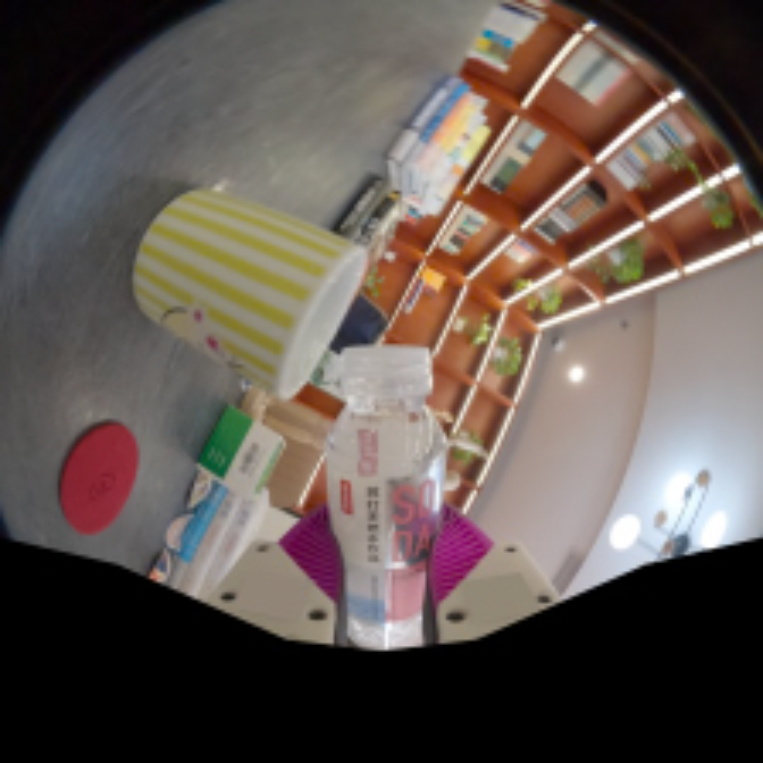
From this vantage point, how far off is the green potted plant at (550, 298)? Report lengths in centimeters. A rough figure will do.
It's about 209 cm away.
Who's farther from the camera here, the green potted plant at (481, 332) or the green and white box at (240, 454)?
The farther one is the green potted plant.
